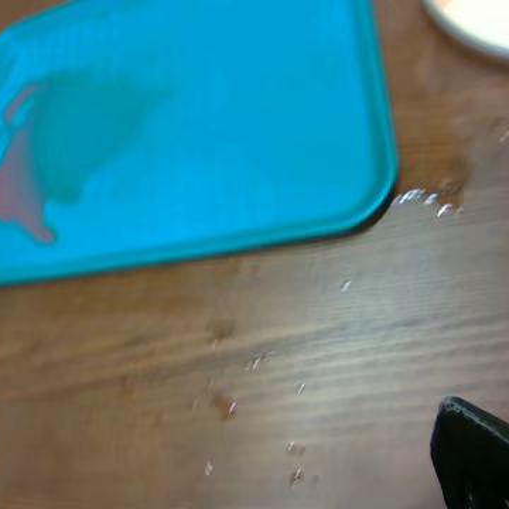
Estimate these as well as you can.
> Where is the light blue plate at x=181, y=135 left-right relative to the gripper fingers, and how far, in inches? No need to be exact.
Compared with the fingertips, the light blue plate at x=181, y=135 sits off to the side by 1 in to the left.
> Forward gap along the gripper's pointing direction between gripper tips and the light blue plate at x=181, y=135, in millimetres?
The remaining forward travel before the fingers are even with the light blue plate at x=181, y=135 is 336 mm.
